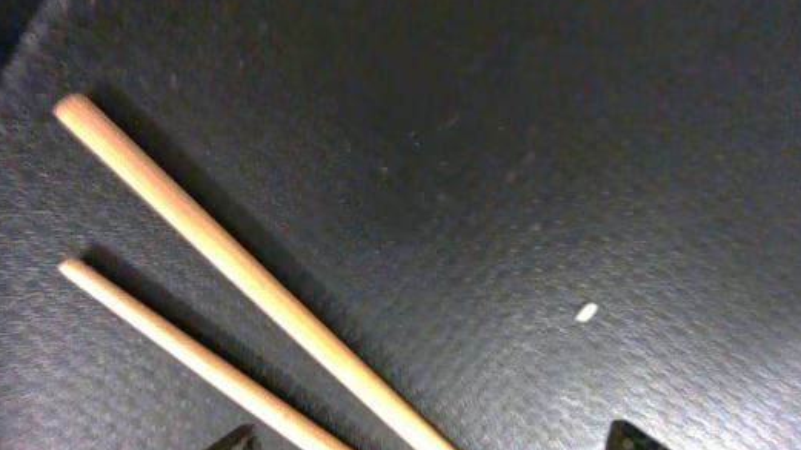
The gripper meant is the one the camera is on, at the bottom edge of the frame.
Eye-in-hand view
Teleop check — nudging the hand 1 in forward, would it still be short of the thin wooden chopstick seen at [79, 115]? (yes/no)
Yes
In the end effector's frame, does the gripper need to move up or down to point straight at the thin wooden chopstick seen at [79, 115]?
Up
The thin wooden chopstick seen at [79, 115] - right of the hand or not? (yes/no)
No
